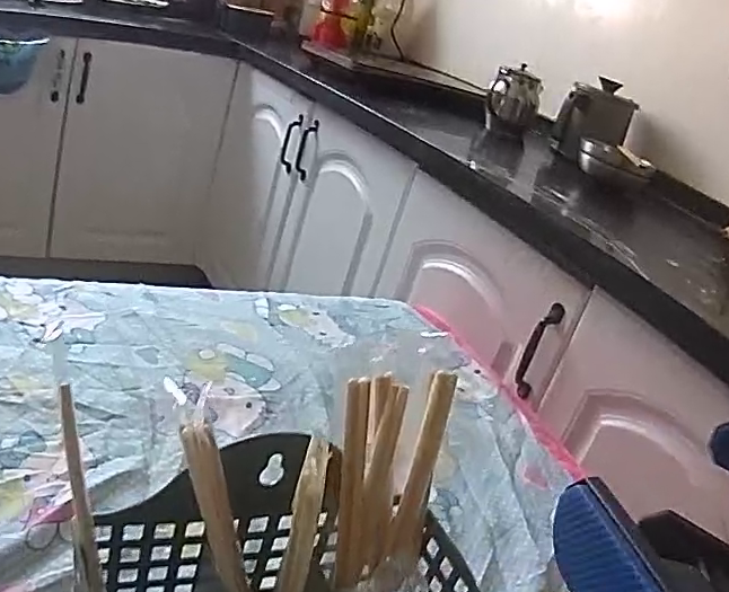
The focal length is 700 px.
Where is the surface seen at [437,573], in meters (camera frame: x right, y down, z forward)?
(0.039, 0.136, 0.326)

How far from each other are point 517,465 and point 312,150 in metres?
0.897

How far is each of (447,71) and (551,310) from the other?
1.249 meters

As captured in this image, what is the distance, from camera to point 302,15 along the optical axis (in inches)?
79.24

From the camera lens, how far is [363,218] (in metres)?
1.188

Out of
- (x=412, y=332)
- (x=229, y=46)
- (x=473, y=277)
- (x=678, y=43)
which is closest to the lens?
(x=412, y=332)

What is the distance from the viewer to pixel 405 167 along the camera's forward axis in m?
1.083

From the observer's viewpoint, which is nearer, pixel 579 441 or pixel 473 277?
pixel 579 441

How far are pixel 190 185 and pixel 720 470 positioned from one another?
58.84 inches

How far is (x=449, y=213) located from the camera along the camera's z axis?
0.982 metres

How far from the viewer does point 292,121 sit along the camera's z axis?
56.16 inches

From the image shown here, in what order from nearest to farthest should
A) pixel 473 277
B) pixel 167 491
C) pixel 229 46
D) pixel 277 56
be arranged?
pixel 167 491
pixel 473 277
pixel 277 56
pixel 229 46

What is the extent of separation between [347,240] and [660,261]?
60.7cm

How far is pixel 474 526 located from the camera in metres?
0.521

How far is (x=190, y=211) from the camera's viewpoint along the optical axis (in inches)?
71.31

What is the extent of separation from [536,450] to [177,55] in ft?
4.444

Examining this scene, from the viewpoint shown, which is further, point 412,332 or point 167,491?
point 412,332

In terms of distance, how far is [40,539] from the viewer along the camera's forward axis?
0.372 m

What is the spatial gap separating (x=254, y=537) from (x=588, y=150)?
3.119 ft

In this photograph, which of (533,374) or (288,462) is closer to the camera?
(288,462)

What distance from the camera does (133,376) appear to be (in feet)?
1.845

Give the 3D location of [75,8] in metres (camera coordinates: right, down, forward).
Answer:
(-0.702, -0.731, 1.529)

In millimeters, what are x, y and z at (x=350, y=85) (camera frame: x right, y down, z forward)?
(-20, -406, 1304)
